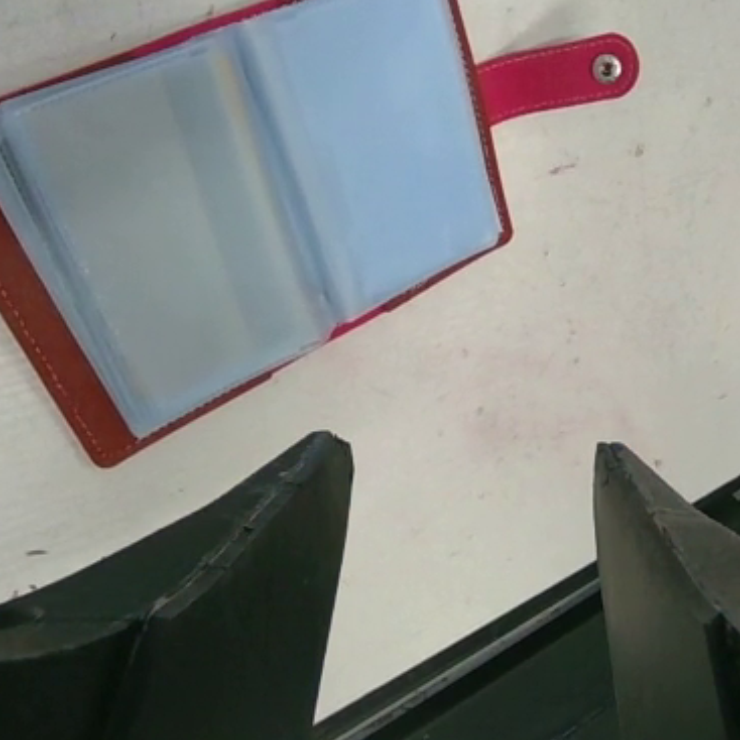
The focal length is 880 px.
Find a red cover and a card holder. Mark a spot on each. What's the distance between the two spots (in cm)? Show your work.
Red cover: pixel (547, 79), depth ≈ 29.5 cm
Card holder: pixel (226, 190), depth ≈ 25.2 cm
Gap across the image ≈ 10.6 cm
Depth gap = 29.5 - 25.2 = 4.3 cm
Distance = sqrt(gap across the image^2 + depth gap^2) = sqrt(10.6^2 + 4.3^2) = 11.4 cm
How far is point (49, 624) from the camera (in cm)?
7.0
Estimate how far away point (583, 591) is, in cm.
42.7
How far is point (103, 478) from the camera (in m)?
0.258
